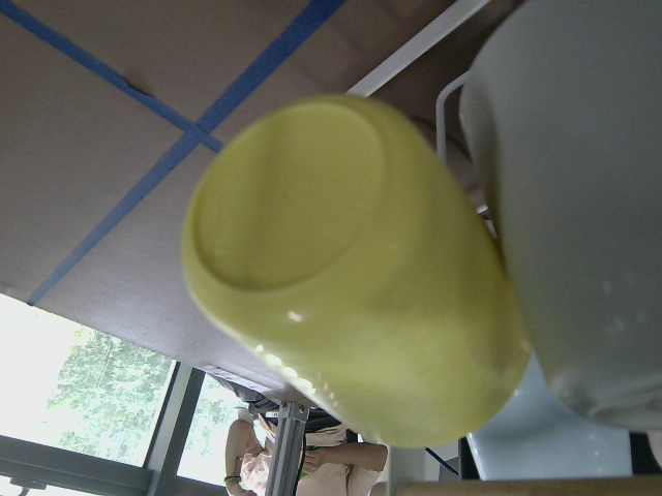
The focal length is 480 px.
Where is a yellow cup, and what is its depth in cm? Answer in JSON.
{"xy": [338, 252], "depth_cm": 9.2}
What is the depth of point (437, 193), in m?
0.098
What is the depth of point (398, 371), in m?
0.102
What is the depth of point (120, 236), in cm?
38.3
